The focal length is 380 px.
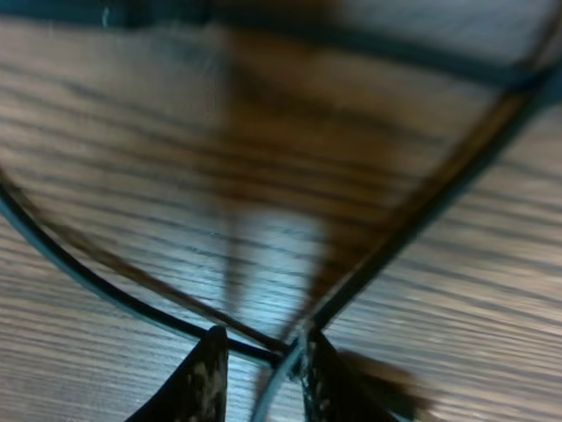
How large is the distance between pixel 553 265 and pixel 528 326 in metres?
0.020

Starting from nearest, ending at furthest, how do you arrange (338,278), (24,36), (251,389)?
(24,36), (338,278), (251,389)

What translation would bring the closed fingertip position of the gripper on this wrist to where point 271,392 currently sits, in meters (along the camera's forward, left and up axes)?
(0.021, -0.001, -0.021)

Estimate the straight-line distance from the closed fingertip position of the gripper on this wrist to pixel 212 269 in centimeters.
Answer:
2.3

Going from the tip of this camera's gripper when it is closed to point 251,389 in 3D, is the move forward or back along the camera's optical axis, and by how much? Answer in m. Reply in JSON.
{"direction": "forward", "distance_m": 0.022}

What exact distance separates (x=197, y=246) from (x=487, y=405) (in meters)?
0.101

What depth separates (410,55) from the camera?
72 millimetres

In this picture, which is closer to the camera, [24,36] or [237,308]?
[24,36]

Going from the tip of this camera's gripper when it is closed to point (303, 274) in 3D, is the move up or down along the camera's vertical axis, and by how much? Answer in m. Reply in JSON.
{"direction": "up", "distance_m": 0.018}

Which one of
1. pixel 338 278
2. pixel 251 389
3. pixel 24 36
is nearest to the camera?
pixel 24 36

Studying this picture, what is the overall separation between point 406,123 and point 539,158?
0.029 meters

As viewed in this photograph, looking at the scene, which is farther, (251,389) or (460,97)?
(251,389)

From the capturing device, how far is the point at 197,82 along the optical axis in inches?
2.95

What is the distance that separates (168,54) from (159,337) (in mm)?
77

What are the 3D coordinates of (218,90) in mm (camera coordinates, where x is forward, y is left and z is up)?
(76, 13, 24)

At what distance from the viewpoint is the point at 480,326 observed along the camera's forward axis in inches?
4.03

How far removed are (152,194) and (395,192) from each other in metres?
0.055

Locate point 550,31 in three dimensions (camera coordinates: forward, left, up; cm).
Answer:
(6.9, -4.8, 3.2)

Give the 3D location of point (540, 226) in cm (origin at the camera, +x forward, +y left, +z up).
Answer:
(8.8, -5.9, -0.4)

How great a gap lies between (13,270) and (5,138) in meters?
0.038

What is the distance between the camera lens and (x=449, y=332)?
0.340 feet

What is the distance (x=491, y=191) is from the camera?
0.276 ft

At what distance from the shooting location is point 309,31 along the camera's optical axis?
70mm

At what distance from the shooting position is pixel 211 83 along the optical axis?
7.5cm

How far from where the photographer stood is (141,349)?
11.1 centimetres

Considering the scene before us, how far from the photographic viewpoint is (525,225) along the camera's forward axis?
0.288 ft

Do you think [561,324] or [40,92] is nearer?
[40,92]
